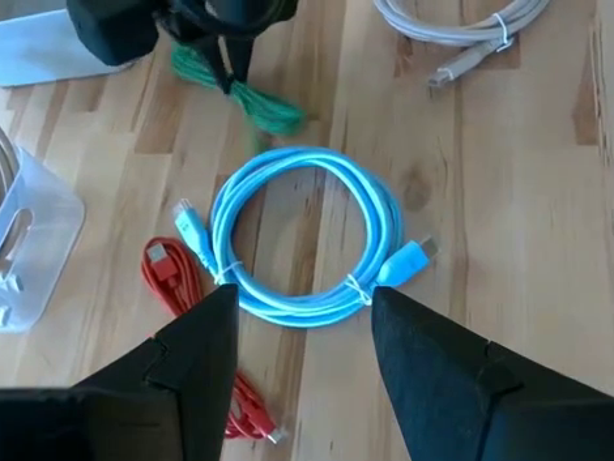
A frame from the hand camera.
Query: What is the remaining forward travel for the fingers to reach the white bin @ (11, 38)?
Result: 305 mm
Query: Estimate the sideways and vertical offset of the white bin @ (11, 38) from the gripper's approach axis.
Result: Left: 235 mm / up: 95 mm
